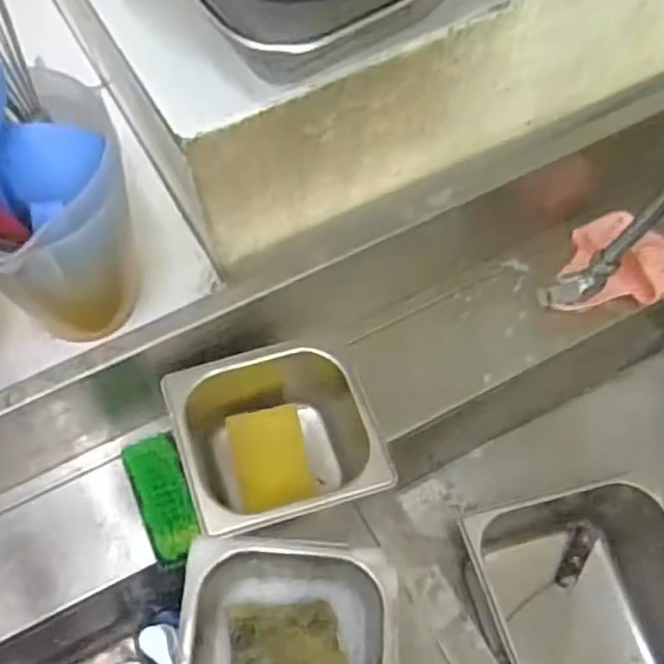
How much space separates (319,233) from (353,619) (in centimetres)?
36.3

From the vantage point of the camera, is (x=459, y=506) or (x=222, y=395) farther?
(x=459, y=506)

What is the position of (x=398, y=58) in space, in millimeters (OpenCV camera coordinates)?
(49, -208, 600)

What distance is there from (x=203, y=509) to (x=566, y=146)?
560 millimetres

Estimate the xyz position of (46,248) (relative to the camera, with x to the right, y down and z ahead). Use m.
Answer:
(-0.217, -0.057, 0.520)

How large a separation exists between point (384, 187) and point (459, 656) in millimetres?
452

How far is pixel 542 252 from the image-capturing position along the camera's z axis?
3.189 feet

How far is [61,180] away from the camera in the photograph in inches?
19.64

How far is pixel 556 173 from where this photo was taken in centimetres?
94.8

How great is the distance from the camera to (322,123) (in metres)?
0.603

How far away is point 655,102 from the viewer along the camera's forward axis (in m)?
0.874

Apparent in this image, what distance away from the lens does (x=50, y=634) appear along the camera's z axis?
0.848 metres

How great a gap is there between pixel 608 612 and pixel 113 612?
0.690 meters

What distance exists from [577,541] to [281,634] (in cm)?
55.5

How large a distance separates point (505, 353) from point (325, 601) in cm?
36.7

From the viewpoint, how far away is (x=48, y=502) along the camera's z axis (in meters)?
0.675

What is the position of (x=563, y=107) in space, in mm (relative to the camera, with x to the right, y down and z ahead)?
(229, -215, 769)

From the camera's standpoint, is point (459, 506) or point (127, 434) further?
point (459, 506)

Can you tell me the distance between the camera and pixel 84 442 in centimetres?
69.6

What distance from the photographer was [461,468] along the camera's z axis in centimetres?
102.6
